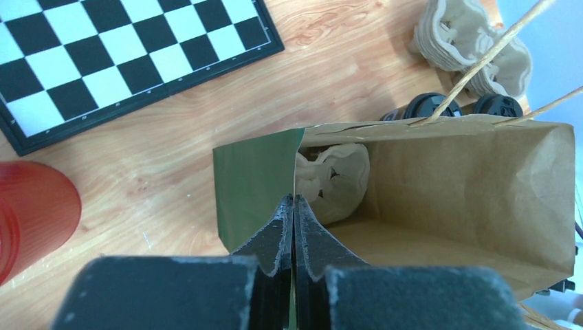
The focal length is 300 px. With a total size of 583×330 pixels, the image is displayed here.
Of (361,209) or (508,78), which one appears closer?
(361,209)

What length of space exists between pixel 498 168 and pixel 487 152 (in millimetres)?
18

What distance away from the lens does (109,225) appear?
341 mm

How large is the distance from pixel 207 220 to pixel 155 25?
0.785 ft

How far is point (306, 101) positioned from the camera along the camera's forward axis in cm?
42.6

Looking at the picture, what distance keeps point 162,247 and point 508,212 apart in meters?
0.37

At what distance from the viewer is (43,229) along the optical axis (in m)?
0.24

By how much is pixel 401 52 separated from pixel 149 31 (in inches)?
14.64

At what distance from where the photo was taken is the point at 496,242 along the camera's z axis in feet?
0.85

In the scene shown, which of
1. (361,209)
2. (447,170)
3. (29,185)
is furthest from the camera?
(361,209)

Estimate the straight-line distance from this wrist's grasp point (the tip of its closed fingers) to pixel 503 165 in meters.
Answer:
0.21

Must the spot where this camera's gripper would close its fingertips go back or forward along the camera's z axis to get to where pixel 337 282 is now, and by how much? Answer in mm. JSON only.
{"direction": "back", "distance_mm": 116}

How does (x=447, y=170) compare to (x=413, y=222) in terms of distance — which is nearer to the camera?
(x=447, y=170)

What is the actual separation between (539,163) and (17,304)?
1.698ft

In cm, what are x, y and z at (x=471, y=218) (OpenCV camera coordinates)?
(16.7, 4.8, 28.3)

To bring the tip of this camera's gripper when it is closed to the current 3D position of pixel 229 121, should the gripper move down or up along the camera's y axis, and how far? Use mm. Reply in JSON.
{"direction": "up", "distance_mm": 78}

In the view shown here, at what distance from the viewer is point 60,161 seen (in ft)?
1.06

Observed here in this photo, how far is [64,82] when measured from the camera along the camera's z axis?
308mm

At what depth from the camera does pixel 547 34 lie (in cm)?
55.6

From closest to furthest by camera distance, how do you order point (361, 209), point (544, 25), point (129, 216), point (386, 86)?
point (129, 216)
point (361, 209)
point (386, 86)
point (544, 25)

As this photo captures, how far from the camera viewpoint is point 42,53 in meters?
0.30

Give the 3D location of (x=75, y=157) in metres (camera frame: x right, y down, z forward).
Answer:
(-0.247, -0.011, 0.329)

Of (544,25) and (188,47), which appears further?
(544,25)

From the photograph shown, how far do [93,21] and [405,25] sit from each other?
43.8 cm

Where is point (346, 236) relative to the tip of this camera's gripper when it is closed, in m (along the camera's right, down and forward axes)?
(0.063, 0.068, 0.220)

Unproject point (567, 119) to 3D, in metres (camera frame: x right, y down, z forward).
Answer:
(0.555, -0.100, 0.603)

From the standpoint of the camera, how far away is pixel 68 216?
0.986ft
